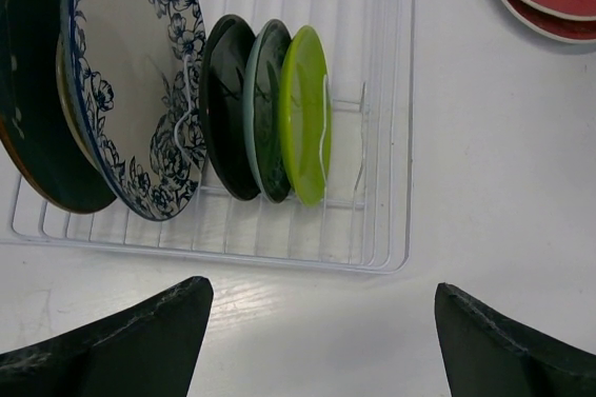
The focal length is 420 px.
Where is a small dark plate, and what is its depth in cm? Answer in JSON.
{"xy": [230, 42], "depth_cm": 31.0}
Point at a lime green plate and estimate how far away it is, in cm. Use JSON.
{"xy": [305, 111], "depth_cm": 32.5}
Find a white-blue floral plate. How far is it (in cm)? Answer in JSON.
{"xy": [132, 39], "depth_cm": 28.6}
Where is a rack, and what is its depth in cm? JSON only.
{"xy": [356, 232], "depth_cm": 43.2}
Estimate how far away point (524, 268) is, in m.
0.456
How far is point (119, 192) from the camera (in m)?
0.259
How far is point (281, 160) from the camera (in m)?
0.335
